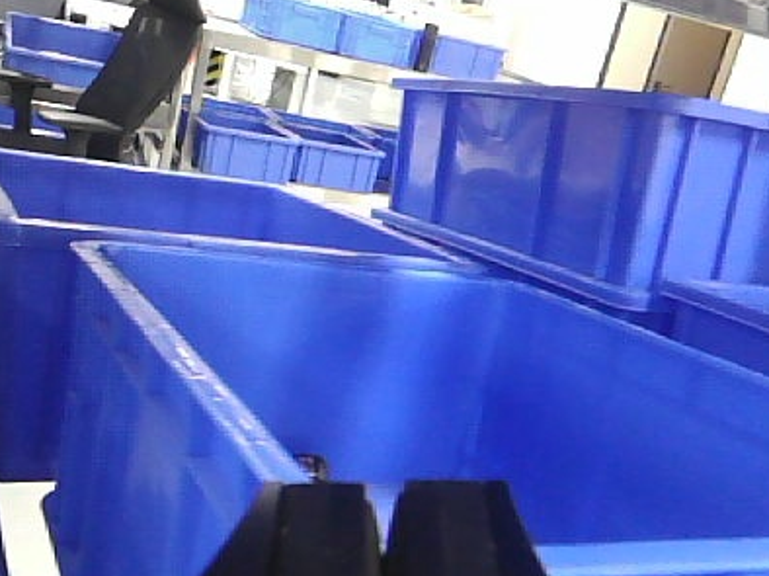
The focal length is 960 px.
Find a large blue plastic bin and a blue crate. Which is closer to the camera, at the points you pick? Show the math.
Large blue plastic bin: at (604, 196), depth: about 79.4 cm
Blue crate: at (26, 356), depth: about 57.8 cm
Comparison: 57.8 < 79.4
Closer: blue crate
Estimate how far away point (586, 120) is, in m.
0.818
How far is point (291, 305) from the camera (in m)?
0.613
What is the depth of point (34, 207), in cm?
95.1
